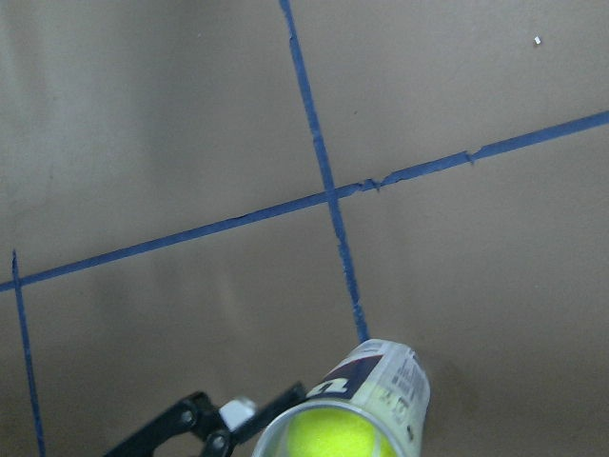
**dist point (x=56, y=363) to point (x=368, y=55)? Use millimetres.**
That's roughly 482 millimetres.

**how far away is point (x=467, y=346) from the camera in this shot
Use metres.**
Roughly 0.379 metres.

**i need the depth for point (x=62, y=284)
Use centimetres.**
About 51.0 centimetres from the camera.

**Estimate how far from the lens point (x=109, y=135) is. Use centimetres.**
Depth: 49.9 centimetres.

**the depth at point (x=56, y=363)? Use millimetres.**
Approximately 509 millimetres.

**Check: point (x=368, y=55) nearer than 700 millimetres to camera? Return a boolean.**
true

